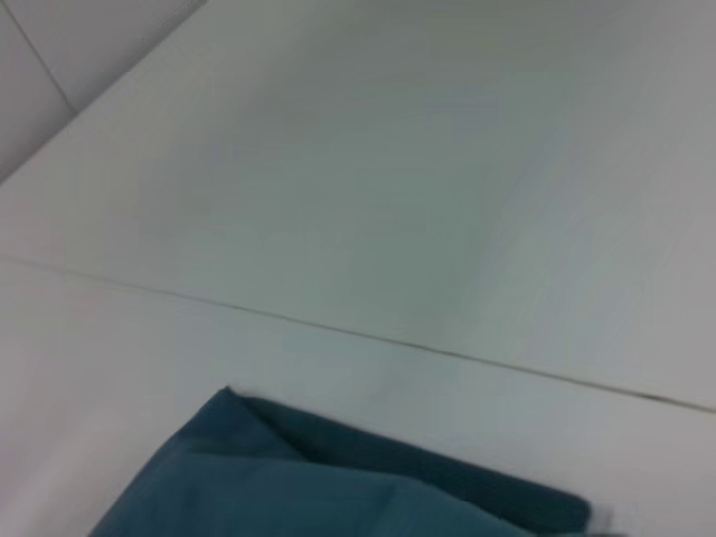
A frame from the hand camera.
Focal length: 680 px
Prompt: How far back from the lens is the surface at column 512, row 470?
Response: 34.4 cm

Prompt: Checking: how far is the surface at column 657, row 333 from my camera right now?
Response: 37.6 cm

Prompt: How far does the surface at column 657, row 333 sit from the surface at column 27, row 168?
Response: 68.8 cm

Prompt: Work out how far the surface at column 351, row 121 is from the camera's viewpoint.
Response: 63.7 cm

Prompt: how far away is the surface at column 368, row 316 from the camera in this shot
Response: 45.0 cm

